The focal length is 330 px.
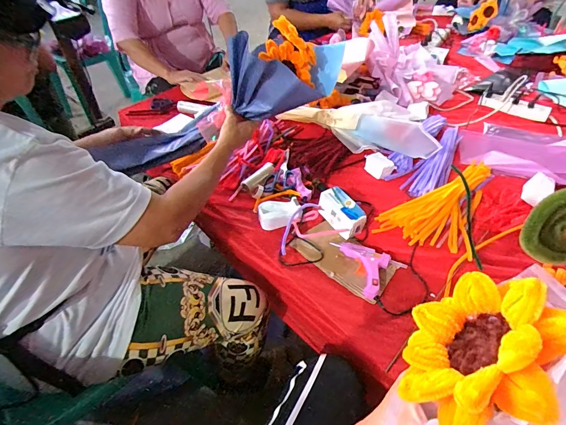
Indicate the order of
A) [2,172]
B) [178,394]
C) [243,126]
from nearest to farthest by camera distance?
[2,172] < [243,126] < [178,394]

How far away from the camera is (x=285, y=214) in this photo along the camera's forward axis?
2.487 ft

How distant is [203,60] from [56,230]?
1.23 m

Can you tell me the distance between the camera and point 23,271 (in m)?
0.49

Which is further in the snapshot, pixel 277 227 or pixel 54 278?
pixel 277 227

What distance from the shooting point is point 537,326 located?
181 mm

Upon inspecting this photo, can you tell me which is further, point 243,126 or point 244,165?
point 244,165

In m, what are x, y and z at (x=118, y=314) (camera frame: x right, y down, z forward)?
(-0.292, 0.181, 0.593)

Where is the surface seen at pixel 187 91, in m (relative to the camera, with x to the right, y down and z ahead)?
(-0.353, -0.446, 1.234)

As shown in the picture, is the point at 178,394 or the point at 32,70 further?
the point at 178,394

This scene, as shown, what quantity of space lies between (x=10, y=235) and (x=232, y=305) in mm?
376

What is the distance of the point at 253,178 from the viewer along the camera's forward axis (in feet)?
2.82

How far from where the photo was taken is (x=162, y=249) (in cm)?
135.3

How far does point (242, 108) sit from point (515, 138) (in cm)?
84.7

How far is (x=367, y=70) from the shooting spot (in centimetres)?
115.8

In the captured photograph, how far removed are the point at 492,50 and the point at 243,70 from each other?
1270 millimetres

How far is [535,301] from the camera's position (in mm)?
184

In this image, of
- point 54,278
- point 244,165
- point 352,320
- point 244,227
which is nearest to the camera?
point 54,278

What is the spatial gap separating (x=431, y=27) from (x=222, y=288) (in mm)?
1560

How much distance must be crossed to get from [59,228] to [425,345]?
1.611ft

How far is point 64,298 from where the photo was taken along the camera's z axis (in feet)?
1.80

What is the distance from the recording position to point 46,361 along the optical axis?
1.798ft

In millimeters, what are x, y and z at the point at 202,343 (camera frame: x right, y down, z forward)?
(-161, 262, 667)
